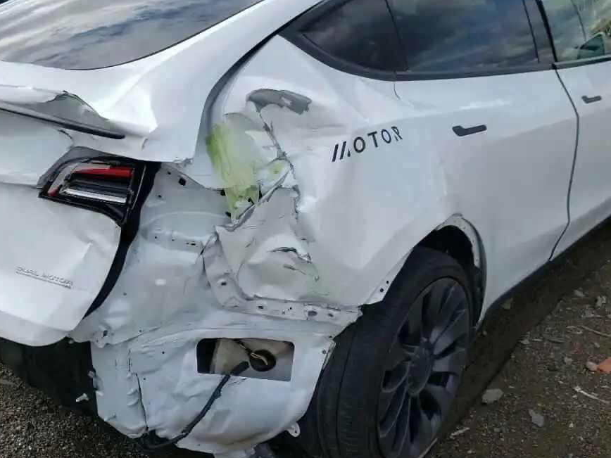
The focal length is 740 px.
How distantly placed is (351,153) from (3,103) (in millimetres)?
906

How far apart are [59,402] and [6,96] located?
931mm

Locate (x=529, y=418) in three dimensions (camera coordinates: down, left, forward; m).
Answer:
(0.72, -0.86, 2.88)

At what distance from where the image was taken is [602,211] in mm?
3764

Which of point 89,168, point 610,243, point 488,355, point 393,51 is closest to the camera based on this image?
point 89,168

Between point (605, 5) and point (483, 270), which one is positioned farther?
point (605, 5)

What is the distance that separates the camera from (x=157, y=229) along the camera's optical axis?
1.82m

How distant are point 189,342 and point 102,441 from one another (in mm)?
957

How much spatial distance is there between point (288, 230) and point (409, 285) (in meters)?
0.55

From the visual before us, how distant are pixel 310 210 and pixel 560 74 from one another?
175 cm

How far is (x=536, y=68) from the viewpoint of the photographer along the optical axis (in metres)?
2.99

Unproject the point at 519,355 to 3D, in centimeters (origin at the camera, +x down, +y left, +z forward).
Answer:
(56, -95, 333)

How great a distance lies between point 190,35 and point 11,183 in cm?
64

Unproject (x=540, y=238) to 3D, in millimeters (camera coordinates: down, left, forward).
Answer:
(36, -966, 3075)

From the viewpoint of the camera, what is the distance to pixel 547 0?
3.24 m

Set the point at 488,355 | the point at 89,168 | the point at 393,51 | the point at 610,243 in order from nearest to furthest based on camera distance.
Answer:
1. the point at 89,168
2. the point at 393,51
3. the point at 488,355
4. the point at 610,243

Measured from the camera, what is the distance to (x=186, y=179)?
1.81m

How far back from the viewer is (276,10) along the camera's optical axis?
6.89 feet

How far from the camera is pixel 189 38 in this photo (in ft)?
6.65

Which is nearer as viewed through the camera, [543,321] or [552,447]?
[552,447]

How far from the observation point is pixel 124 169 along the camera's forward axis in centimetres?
176

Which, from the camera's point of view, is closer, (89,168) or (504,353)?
(89,168)

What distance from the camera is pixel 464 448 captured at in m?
2.70
